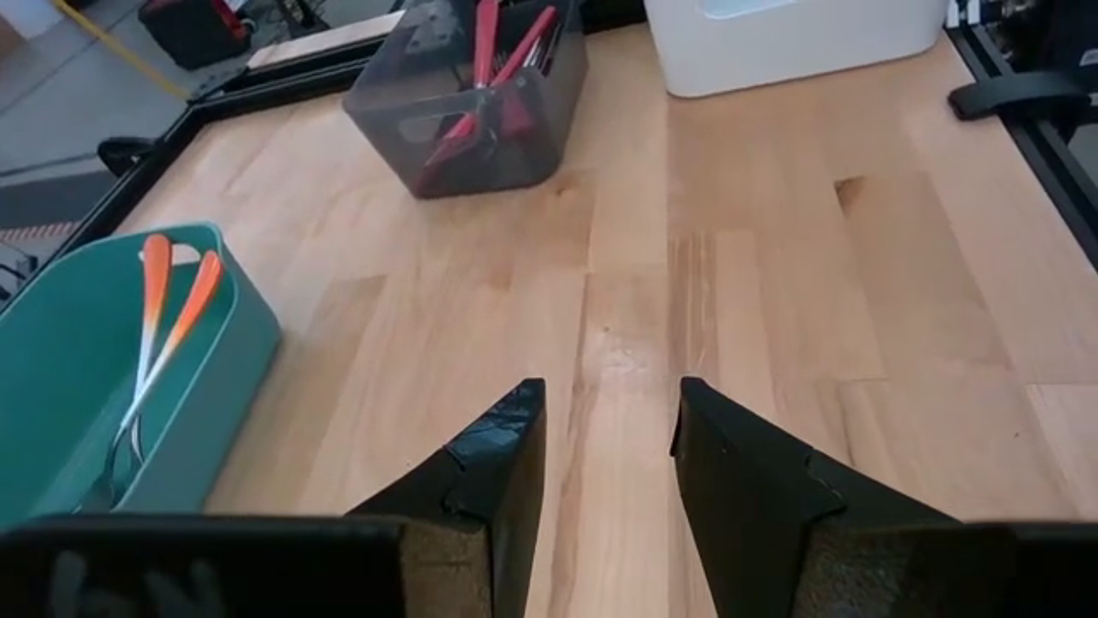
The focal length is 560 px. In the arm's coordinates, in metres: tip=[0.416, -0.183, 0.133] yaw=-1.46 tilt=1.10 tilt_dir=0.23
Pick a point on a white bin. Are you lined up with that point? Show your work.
White bin: at (798, 36)
Going straight down, the gripper lands at: (667, 604)
Offset right in the image ~ 0.135 m
Offset up in the image ~ 0.320 m
Image right, in the arm's axes = (cos(yaw), sin(yaw)) = (cos(-1.46), sin(-1.46)) = (0.111, -0.994)
Image up, in the arm's axes = (-sin(yaw), cos(yaw)) = (0.994, 0.111)
Move = offset right * image right + offset up * image up = 0.135 * (0.111, -0.994) + 0.320 * (0.994, 0.111) = (0.333, -0.099) m
Goal = tip + move = (0.416, -0.183) + (0.333, -0.099) = (0.749, -0.282) m
Distance to move = sqrt(0.333**2 + (-0.099)**2) = 0.347 m
Lined up (within 0.02 m)? 0.347 >= 0.02, so no
